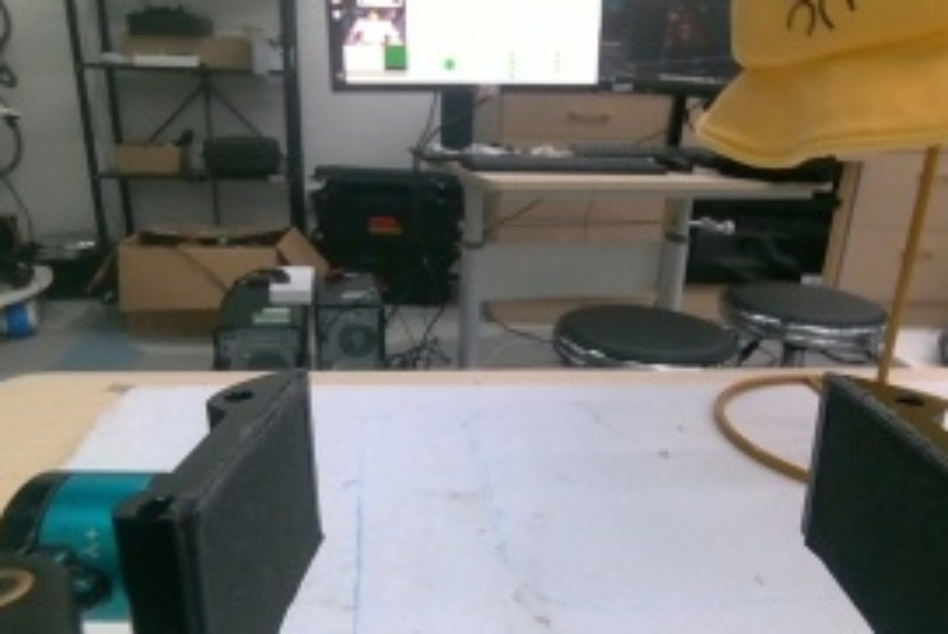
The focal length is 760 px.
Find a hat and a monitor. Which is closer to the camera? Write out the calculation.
Hat: at (914, 57), depth ≈ 27.2 cm
Monitor: at (435, 26), depth ≈ 159.6 cm
Depths: 27.2 < 159.6
Closer to the camera: hat
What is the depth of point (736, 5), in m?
0.331
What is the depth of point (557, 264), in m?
1.980
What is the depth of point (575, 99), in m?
2.477
